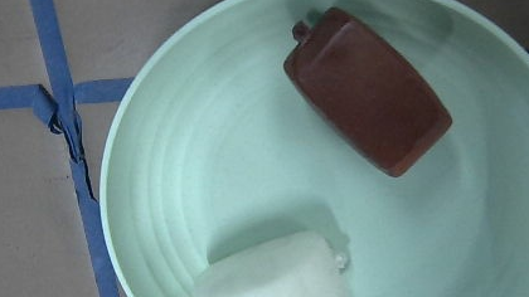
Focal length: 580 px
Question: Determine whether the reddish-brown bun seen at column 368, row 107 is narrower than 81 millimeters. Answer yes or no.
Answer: yes

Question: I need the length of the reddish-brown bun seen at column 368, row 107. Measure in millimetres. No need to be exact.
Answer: 65 millimeters

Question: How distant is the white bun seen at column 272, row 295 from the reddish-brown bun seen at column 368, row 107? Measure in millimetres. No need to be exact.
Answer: 84 millimeters

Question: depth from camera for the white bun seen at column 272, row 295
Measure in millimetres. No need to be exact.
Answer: 231 millimeters

